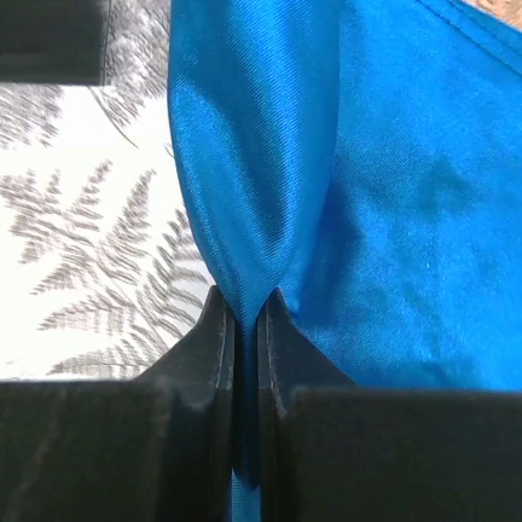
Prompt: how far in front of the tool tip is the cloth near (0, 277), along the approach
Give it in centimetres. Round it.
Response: 3 centimetres

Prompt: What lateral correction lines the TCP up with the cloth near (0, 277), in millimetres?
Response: 102 millimetres left

